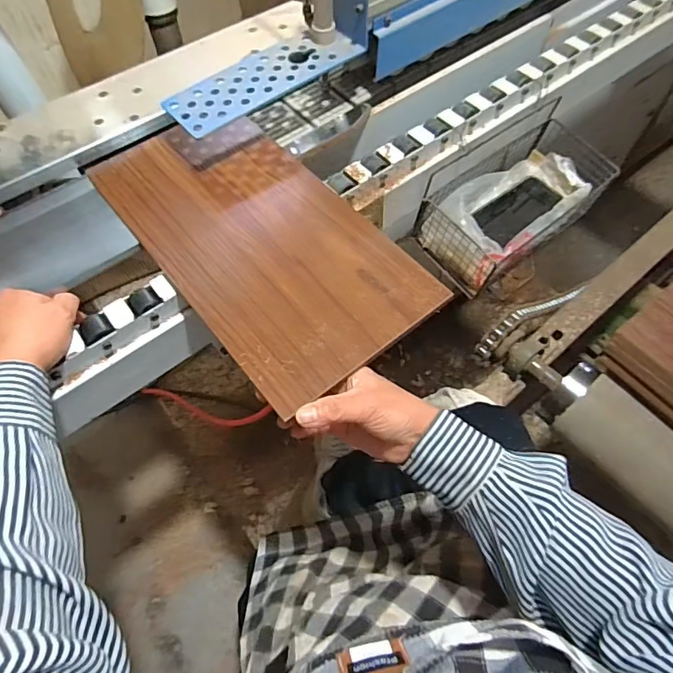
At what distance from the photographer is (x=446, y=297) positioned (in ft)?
1.421

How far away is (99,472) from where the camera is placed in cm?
123.7

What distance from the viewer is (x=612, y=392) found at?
0.640 metres

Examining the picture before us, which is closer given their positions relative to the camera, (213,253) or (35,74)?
(213,253)

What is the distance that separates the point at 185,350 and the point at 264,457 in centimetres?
86.6

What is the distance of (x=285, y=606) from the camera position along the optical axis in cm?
60.4

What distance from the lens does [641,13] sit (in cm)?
72.1

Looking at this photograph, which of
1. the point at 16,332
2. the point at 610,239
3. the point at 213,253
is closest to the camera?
the point at 16,332

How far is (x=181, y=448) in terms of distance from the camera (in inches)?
52.34

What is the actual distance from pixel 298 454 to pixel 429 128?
97.4 centimetres

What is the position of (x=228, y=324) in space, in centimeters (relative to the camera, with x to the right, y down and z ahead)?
(-9.7, -1.1, 42.7)

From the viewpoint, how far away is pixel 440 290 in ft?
1.439

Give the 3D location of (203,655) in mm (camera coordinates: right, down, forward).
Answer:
(-316, 756, 1123)

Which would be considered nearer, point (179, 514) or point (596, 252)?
point (179, 514)

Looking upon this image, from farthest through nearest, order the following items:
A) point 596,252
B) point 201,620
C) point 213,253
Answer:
1. point 596,252
2. point 201,620
3. point 213,253

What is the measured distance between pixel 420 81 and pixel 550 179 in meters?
0.256

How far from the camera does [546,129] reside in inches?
28.65

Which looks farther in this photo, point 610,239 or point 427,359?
point 610,239

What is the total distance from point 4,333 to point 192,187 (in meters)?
0.235

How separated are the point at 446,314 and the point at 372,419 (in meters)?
1.198

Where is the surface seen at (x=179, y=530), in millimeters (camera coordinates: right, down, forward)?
(-405, 501, 1226)

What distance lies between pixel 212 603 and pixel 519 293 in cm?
127.5

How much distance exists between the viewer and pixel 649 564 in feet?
1.060
